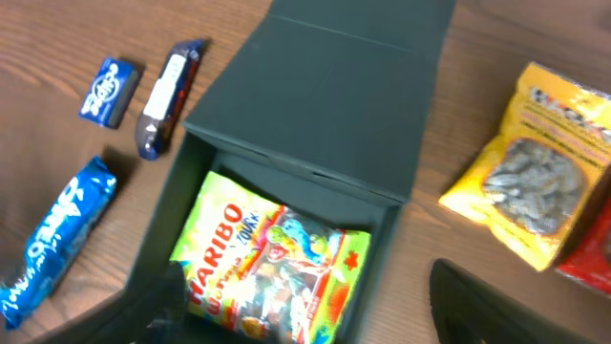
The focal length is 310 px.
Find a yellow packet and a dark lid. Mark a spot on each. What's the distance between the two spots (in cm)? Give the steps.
Yellow packet: pixel (522, 190), depth ≈ 28.1 cm
Dark lid: pixel (317, 99), depth ≈ 29.1 cm
Gap in the image plane ≈ 20.6 cm
Depth gap = 29.1 - 28.1 = 1.0 cm
Distance = √(gap in the image plane² + depth gap²) = √(20.6² + 1.0²) = 20.6 cm
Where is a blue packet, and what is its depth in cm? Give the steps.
Location: (53, 245)
Opposite edges: (36, 230), (74, 258)
Span in the image = √((74 - 36)² + (258 - 230)²) = 47 px
True span ≈ 4.6 cm
Depth = focal length × true span / span in the image = 310 × 4.6 / 47 = 30.3 cm
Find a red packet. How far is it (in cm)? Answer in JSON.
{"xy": [586, 267], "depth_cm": 27.3}
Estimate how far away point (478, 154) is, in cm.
31.5
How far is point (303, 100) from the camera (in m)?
0.289
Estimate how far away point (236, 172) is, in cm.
33.6
